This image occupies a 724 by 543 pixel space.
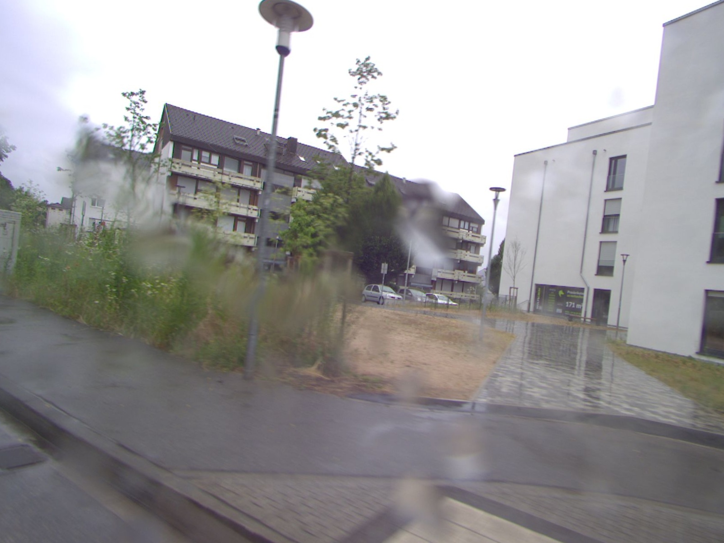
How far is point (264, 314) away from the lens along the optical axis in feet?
20.8

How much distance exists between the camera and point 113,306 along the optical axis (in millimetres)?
7371

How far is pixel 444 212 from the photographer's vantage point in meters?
58.9

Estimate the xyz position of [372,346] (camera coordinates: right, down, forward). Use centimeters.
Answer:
(24, 159, 976)

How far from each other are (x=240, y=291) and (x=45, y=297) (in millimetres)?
4560

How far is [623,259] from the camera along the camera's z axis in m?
29.4

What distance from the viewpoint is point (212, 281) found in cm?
802

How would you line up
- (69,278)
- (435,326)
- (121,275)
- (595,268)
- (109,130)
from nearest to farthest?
(121,275)
(69,278)
(109,130)
(435,326)
(595,268)

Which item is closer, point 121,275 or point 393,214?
point 121,275

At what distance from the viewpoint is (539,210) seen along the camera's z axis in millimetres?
36362

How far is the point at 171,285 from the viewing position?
301 inches

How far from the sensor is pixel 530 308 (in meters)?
36.0

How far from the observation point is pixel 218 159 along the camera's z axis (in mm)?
44214

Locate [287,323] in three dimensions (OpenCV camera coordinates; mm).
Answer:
(-1096, 748, 6691)

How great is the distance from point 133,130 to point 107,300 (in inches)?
272

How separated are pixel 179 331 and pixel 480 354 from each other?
7095mm

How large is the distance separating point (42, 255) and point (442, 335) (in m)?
10.6

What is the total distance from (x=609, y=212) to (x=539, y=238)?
6.17 m

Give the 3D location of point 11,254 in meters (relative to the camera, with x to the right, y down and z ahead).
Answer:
(-7.36, -0.33, 9.98)

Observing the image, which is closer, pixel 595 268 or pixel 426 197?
pixel 595 268

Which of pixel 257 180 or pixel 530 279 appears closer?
pixel 530 279

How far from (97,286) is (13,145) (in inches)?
1486

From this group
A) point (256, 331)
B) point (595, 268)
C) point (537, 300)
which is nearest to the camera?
point (256, 331)
